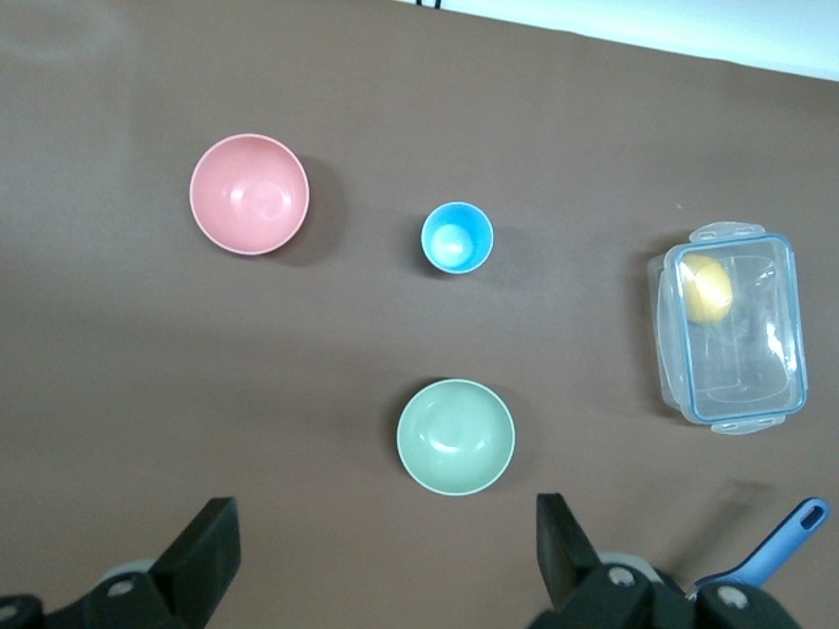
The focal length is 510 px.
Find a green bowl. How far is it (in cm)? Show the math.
Pixel: (456, 437)
Opposite edges: (396, 437), (515, 437)
Size in the image = 515 - 396 = 119 px
Real size ≈ 14.3 cm
Distance from the camera = focal length · real size / size in the image = 510 · 14.3 / 119 = 61.3 cm
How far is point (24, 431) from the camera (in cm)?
62.6
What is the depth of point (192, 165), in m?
0.620
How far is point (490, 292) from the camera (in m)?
0.627
